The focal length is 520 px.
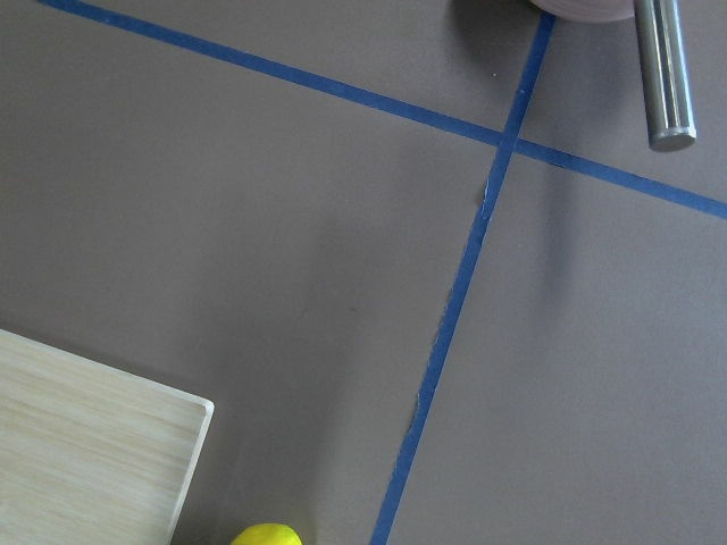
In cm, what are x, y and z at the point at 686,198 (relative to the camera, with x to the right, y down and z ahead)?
(21.9, -4.9, 35.5)

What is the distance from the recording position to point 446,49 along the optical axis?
0.365 m

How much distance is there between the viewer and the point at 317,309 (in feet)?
1.164

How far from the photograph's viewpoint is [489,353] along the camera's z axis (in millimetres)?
351

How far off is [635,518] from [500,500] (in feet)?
0.292

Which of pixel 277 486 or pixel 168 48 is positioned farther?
pixel 168 48

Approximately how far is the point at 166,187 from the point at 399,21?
0.200 metres

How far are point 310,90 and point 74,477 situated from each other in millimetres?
303

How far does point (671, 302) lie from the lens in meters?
0.351

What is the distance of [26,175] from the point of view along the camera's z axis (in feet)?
1.197

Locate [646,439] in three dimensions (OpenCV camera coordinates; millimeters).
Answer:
(187, 112, 345)

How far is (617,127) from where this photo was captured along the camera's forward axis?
14.14 inches

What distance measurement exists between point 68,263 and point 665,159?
1.361ft

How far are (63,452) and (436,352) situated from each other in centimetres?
25.4

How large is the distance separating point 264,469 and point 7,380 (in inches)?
7.08

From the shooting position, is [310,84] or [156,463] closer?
[156,463]

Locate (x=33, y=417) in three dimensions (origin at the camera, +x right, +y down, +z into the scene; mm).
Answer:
(-217, 97, 344)

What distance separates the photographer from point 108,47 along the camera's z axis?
0.370 m

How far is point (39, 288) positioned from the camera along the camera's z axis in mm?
359

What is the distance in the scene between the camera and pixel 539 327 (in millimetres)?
351

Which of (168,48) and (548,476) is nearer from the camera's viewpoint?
(548,476)
